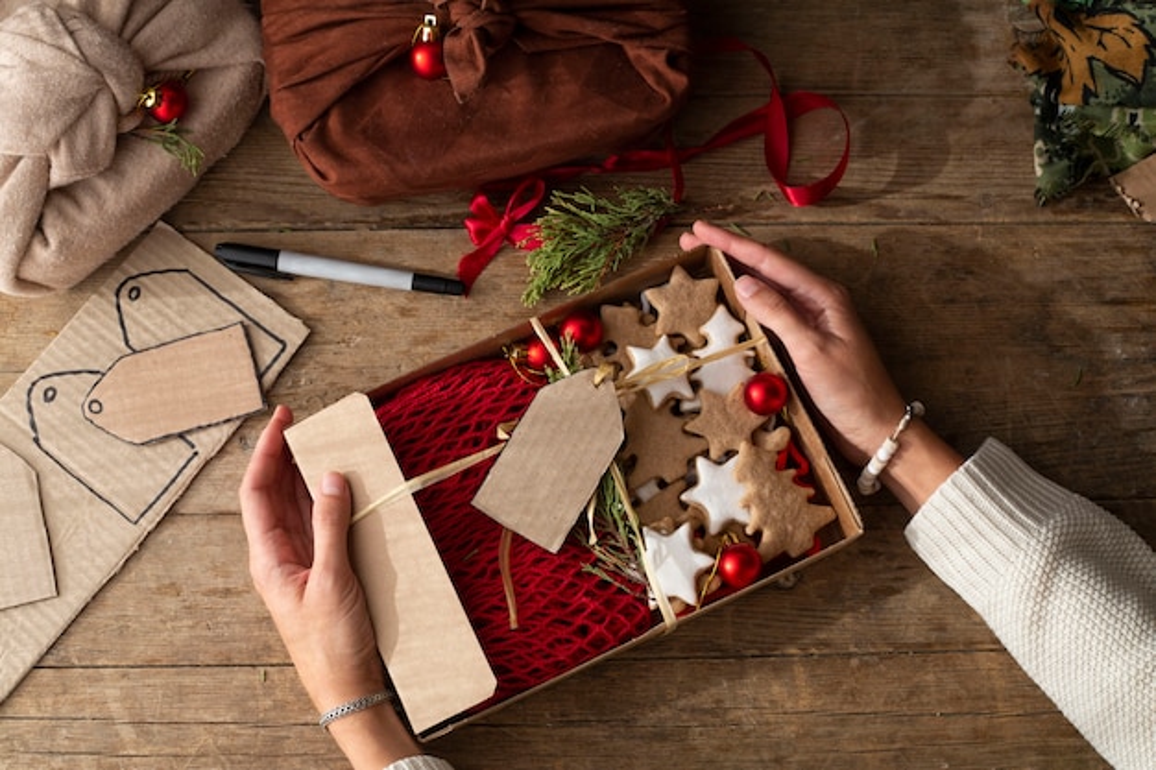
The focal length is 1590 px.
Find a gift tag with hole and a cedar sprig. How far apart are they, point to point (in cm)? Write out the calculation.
Gift tag with hole: at (554, 460), depth ≈ 79.4 cm
Cedar sprig: at (591, 237), depth ≈ 88.1 cm
Difference in the image plane ≈ 12.1 cm
Depth difference = 88.1 - 79.4 = 8.7 cm
Total distance = √(difference in the image plane² + depth difference²) = √(12.1² + 8.7²) = 14.9 cm
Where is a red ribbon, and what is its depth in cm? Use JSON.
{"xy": [673, 159], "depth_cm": 90.7}
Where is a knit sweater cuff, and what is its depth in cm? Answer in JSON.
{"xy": [983, 521], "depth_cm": 82.1}
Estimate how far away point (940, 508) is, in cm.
83.2
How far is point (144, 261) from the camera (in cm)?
91.2
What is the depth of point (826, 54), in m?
0.94
